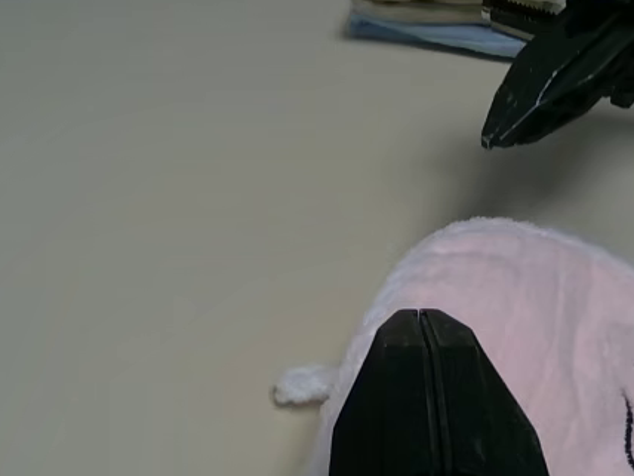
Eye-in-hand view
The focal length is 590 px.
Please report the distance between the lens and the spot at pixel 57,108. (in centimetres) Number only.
45.1
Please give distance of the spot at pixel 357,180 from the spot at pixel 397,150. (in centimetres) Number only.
4.0
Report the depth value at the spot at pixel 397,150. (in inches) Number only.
14.7
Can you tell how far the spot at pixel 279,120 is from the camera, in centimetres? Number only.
41.4
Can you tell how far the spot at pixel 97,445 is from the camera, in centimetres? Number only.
23.0
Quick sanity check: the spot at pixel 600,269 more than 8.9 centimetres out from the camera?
Yes
